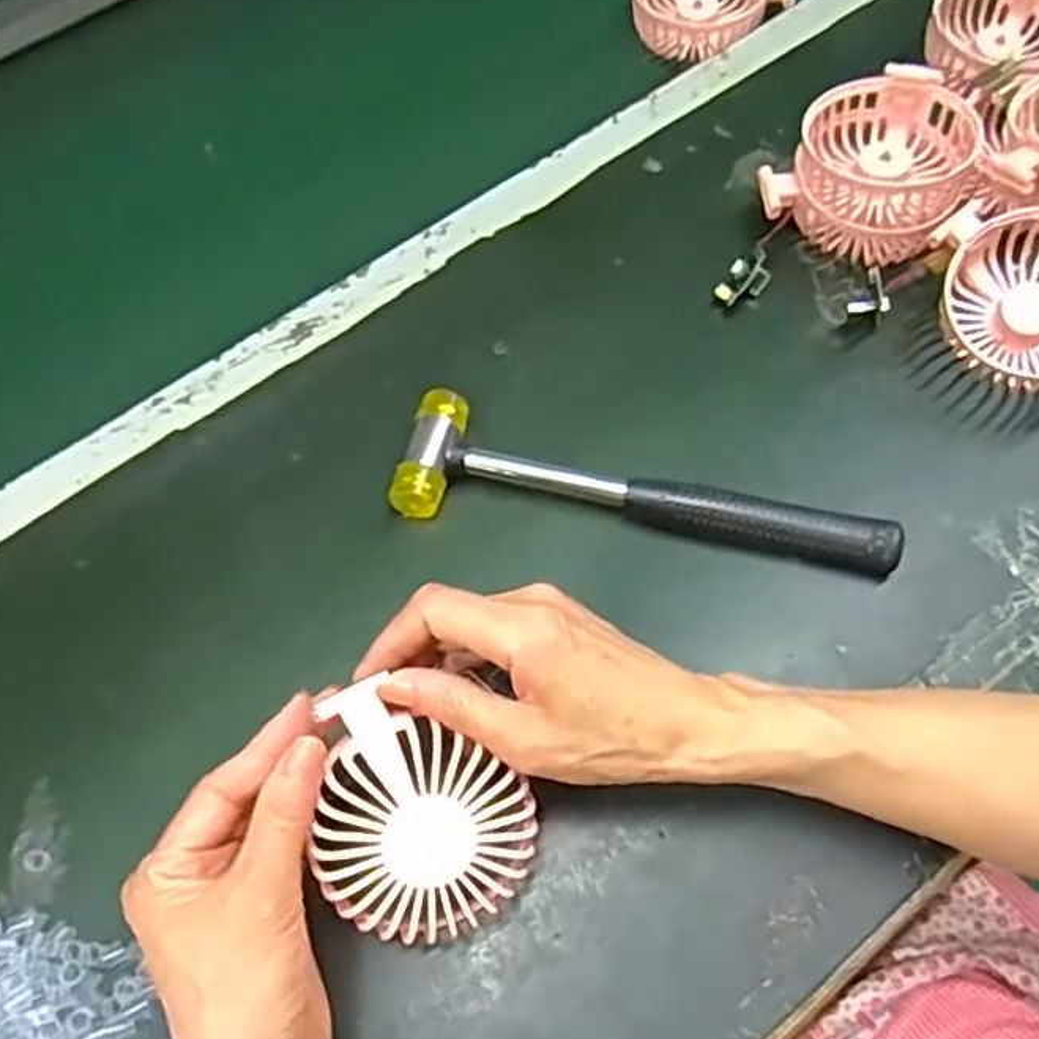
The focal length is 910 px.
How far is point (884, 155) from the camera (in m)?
0.478
